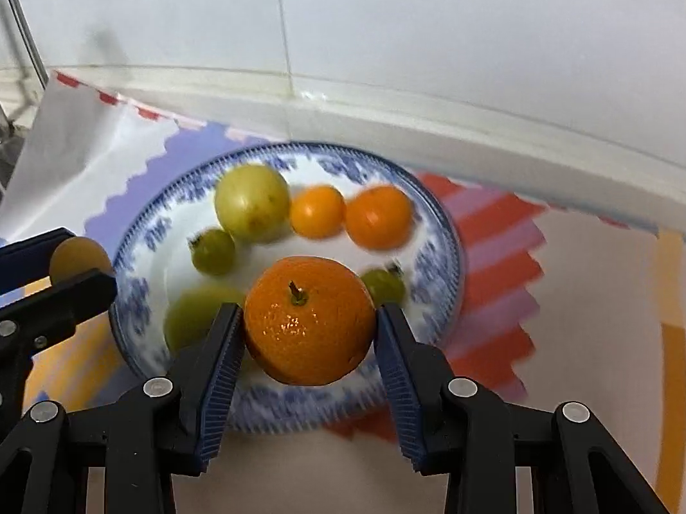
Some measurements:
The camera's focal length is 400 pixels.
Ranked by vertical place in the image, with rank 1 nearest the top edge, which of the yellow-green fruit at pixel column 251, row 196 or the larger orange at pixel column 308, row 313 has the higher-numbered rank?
The larger orange
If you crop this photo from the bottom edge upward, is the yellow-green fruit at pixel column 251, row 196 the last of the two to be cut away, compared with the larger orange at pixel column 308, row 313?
Yes
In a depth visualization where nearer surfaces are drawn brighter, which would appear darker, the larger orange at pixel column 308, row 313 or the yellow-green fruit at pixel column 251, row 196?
The yellow-green fruit
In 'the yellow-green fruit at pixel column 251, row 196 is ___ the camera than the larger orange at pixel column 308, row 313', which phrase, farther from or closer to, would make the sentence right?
Farther from
